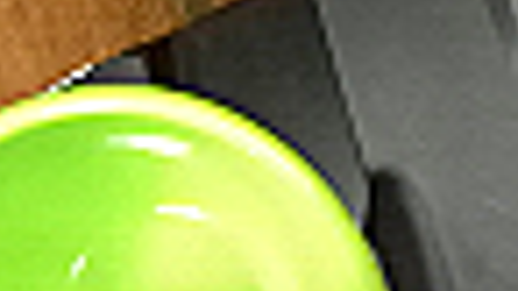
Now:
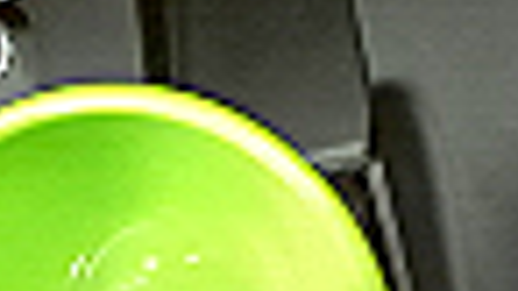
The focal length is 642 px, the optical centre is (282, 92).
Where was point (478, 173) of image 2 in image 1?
[470, 249]
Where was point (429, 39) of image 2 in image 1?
[413, 128]
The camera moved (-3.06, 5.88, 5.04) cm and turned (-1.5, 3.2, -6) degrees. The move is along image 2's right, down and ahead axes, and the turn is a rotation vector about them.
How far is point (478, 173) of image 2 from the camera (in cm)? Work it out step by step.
Match in image 1: (470, 249)
Lens distortion: small
Corrected for the turn = (470, 249) rotated by (1.5, -3.2, 6) degrees = (415, 246)
Disparity in y = 246 - 173 = 73 px
Pixels from centre = 246 - 92 = 154 px
Depth = (focal length · move down - pixels from centre · move ahead) / disparity = (642 · 5.88 - 154 · 5.04) / 73 = (3774.96 - 776.16) / 73 = 2998.8 / 73 = 41.1 cm
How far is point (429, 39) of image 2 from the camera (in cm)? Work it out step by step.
Match in image 1: (413, 128)
Lens distortion: small
Corrected for the turn = (413, 128) rotated by (1.5, -3.2, 6) degrees = (372, 122)
Disparity in y = 122 - 39 = 83 px
Pixels from centre = 122 - 92 = 30 px
Depth = (focal length · move down - pixels from centre · move ahead) / disparity = (642 · 5.88 - 30 · 5.04) / 83 = (3774.96 - 151.2) / 83 = 3623.76 / 83 = 43.7 cm
